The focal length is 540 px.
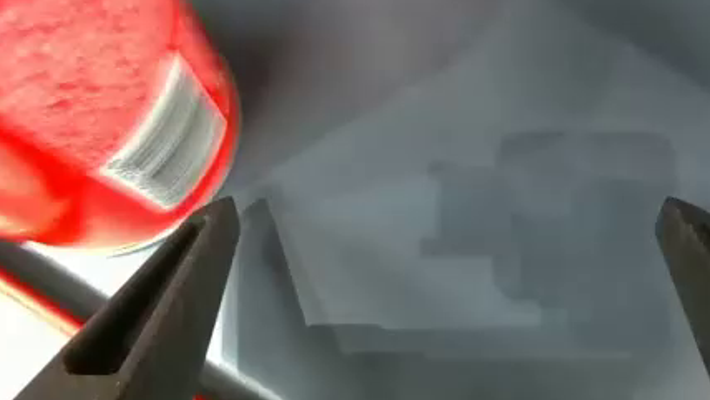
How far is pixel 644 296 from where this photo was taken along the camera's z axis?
136mm

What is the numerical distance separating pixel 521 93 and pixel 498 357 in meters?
0.073

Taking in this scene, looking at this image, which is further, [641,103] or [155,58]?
[641,103]

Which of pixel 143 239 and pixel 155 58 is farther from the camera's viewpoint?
pixel 143 239

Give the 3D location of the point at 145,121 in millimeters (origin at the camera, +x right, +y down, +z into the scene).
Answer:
(-38, -14, 105)

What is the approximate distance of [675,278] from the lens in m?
0.111

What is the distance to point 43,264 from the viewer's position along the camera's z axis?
0.481 feet

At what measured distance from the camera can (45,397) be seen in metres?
0.076

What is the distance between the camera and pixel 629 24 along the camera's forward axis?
15.8 centimetres

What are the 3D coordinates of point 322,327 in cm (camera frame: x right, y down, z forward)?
(-0.8, 3.2, 13.5)

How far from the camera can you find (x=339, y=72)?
6.00 inches

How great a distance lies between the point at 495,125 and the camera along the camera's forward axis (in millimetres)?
149

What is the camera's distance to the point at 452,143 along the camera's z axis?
14.7 centimetres

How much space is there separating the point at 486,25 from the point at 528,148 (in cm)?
3.8

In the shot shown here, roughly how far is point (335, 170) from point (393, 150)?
0.65 inches

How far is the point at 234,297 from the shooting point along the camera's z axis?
13.9cm

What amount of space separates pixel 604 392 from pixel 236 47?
0.436ft

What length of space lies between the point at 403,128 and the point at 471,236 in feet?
0.113

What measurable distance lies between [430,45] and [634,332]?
0.095 meters

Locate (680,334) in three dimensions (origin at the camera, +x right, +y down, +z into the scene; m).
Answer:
(0.086, 0.035, 0.133)

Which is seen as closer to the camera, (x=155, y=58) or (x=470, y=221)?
(x=155, y=58)
